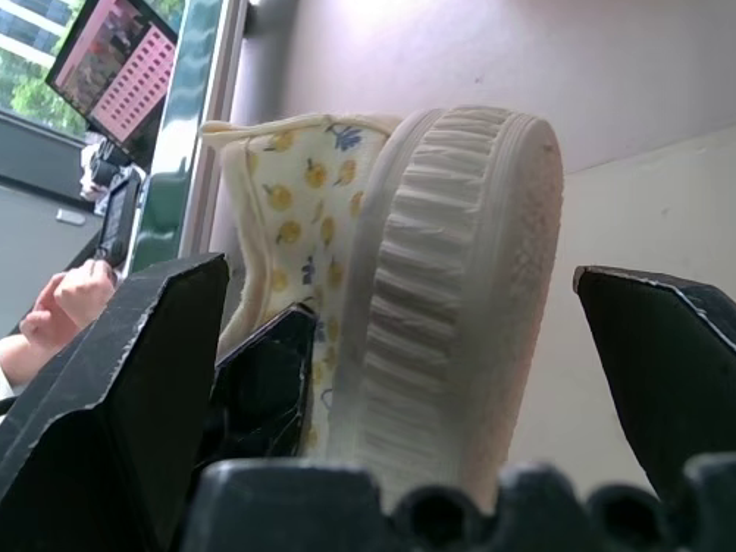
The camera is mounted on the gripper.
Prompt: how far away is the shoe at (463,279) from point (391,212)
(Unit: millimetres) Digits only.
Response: 17

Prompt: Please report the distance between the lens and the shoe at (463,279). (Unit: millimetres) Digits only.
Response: 94

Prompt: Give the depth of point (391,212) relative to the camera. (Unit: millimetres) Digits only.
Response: 99

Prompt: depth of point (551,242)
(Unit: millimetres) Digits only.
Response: 116

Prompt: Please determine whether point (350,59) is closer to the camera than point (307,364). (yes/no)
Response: No

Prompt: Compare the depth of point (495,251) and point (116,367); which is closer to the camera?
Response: point (116,367)

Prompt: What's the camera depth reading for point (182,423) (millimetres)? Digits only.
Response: 78

